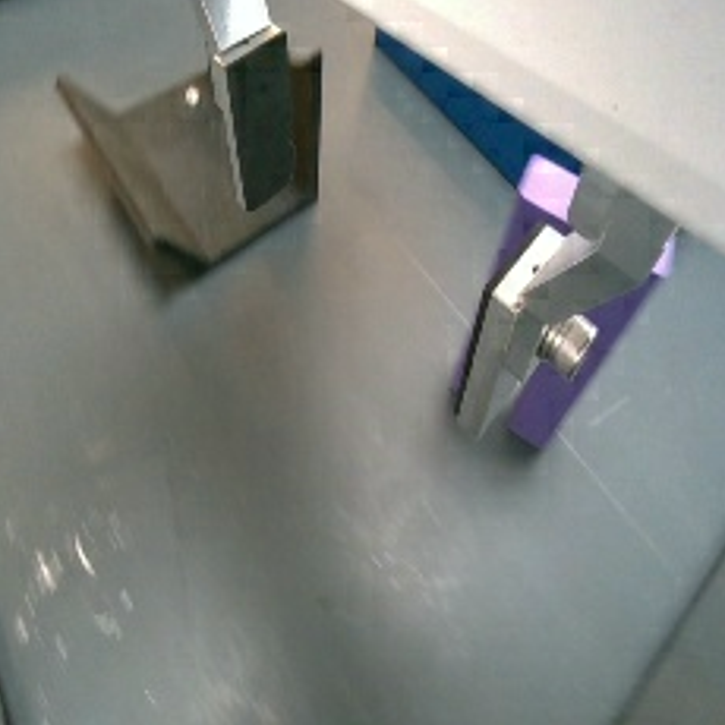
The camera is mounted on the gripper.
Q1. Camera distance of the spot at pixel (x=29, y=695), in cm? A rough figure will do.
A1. 18 cm.

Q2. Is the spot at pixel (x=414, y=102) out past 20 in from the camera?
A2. No.

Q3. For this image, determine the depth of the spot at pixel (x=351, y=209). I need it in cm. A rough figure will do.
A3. 31 cm.

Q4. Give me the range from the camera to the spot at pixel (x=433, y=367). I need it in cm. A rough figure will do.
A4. 26 cm.

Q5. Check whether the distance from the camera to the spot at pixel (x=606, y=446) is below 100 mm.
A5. No.

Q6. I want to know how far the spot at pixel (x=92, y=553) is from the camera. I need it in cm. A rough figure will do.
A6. 20 cm.

